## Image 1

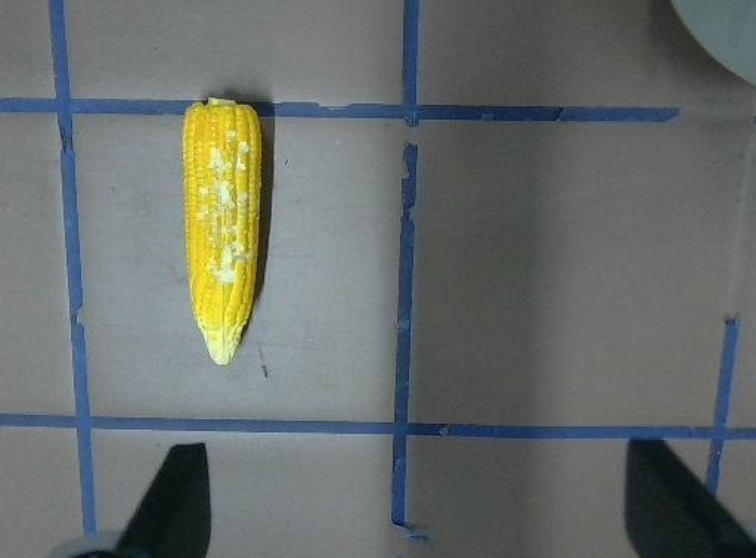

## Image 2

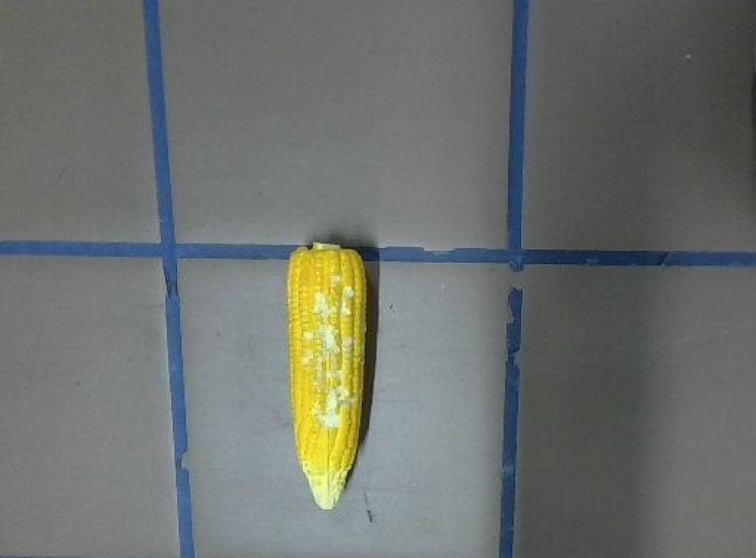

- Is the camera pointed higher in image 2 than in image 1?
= yes
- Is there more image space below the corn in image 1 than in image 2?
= yes
